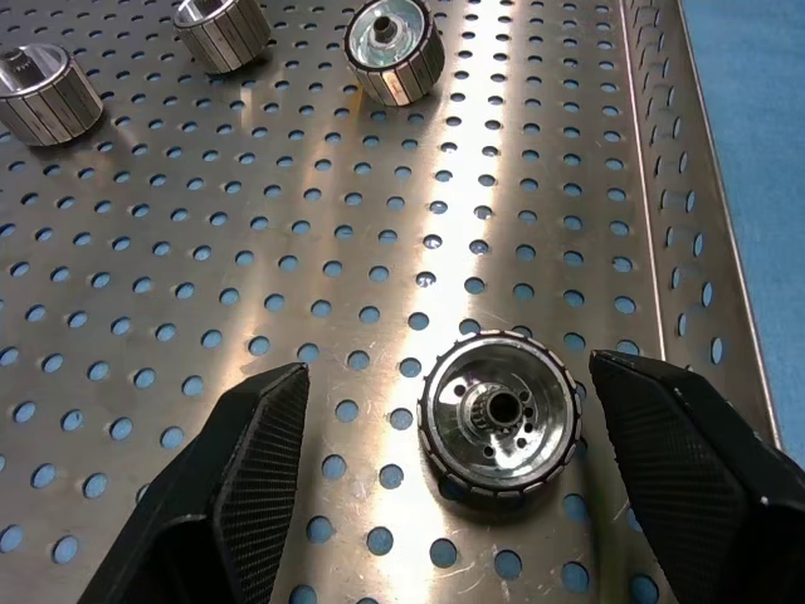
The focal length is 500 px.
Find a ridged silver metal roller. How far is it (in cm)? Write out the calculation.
Location: (393, 43)
Endpoints: (353, 71), (435, 30)
Size in the image = √((435 − 353)² + (71 − 30)²) = 92 px
Physical size ≈ 3.4 cm
Depth = focal length × physical size ÷ size in the image = 500 × 3.4 ÷ 92 = 18.5 cm
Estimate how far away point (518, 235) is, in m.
0.157
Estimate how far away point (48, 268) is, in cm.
16.1
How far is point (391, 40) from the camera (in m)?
0.185
